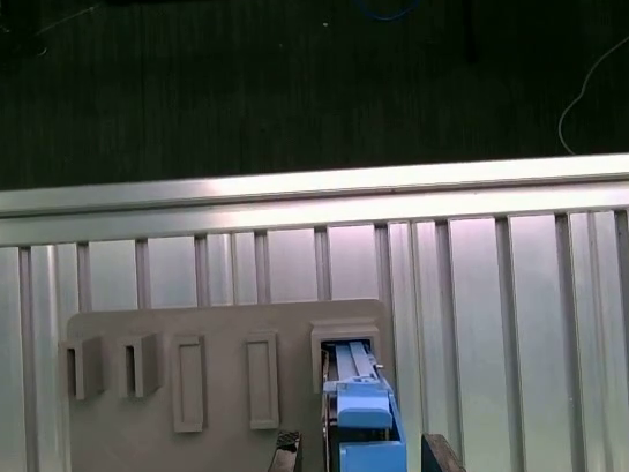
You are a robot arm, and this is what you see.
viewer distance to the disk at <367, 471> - 13.7 centimetres
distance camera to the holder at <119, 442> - 29.1 centimetres
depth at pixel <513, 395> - 28.9 centimetres
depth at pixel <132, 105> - 116.5 centimetres
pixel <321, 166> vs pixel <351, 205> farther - pixel <321, 166>
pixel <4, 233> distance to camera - 31.1 centimetres
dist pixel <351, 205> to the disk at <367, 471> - 19.0 centimetres
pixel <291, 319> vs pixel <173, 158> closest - pixel <291, 319>
